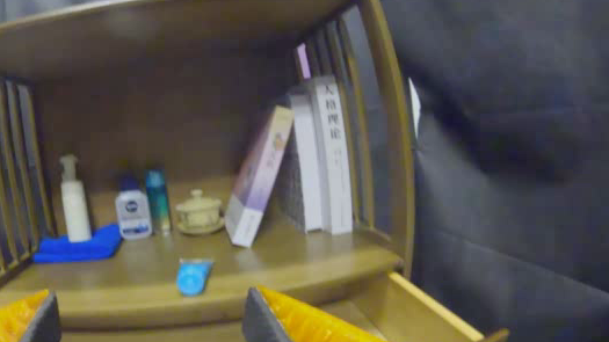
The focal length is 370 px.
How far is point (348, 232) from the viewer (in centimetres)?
59.2

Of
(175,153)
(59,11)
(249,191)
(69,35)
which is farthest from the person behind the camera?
(175,153)

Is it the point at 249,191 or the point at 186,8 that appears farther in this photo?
the point at 249,191

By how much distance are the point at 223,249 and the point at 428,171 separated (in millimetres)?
758

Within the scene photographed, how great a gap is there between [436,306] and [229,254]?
321 millimetres

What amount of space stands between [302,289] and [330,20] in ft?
1.449

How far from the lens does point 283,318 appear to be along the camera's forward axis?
13.3 cm

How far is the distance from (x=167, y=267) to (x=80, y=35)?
393 millimetres

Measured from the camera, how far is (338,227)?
0.588 metres

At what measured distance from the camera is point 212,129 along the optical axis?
70.7cm

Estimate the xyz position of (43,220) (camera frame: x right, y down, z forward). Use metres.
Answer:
(-0.473, 0.118, 0.566)

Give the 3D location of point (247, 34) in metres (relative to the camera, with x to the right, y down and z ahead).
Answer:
(-0.080, -0.254, 0.570)

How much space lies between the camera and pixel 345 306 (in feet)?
1.781

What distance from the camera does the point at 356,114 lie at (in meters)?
0.535

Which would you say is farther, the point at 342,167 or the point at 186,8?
the point at 342,167

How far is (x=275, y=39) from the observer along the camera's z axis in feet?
2.087

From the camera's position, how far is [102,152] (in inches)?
25.09

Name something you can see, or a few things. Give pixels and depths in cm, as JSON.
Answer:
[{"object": "white pump bottle", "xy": [73, 201], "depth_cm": 58.2}, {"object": "small white bottle", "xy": [132, 208], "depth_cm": 62.6}, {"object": "countertop", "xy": [307, 260], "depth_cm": 49.8}]
